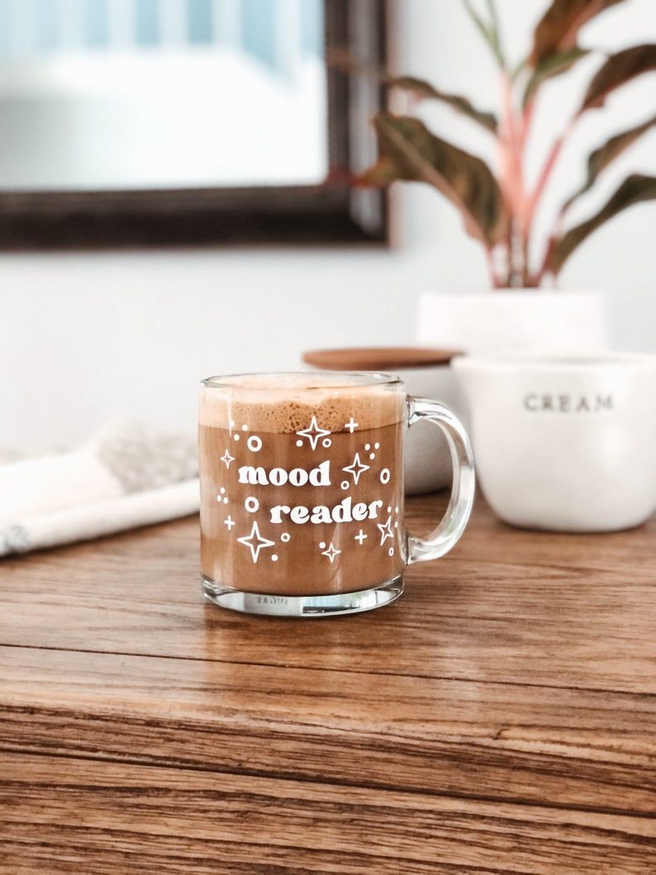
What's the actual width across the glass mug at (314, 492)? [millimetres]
116
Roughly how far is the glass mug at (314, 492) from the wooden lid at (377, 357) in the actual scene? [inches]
9.9
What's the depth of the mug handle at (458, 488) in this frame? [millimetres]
620
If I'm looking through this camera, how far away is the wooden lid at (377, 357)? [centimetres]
81.0
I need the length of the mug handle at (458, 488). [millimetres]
65
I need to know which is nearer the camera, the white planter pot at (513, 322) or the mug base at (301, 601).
mug base
